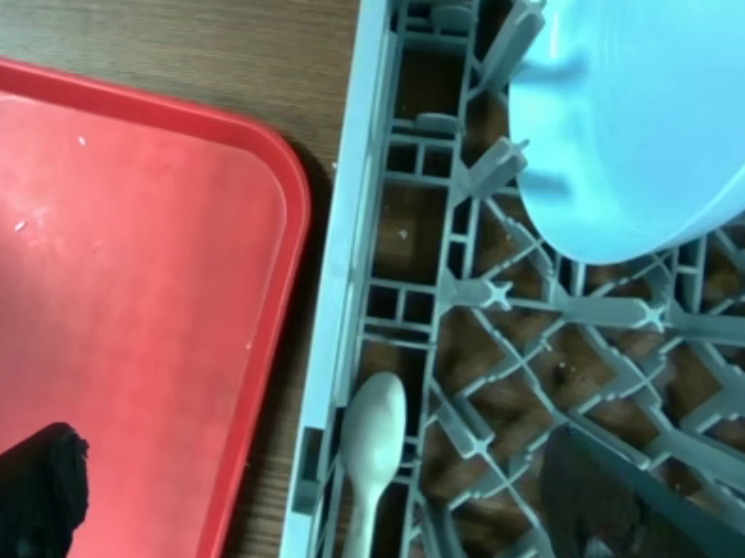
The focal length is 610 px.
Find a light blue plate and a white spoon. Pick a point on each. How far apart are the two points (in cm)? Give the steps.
Light blue plate: at (713, 63), depth ~ 17.3 cm
White spoon: at (374, 445), depth ~ 26.9 cm
Gap across the image ~ 16.7 cm
Depth gap = 26.9 - 17.3 = 9.6 cm
Distance = sqrt(gap across the image**2 + depth gap**2) = sqrt(16.7**2 + 9.6**2) = 19.3 cm
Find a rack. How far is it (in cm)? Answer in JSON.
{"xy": [346, 176], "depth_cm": 21.6}
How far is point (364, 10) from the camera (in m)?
0.222
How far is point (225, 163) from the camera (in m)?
0.324
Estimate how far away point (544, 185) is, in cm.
25.3
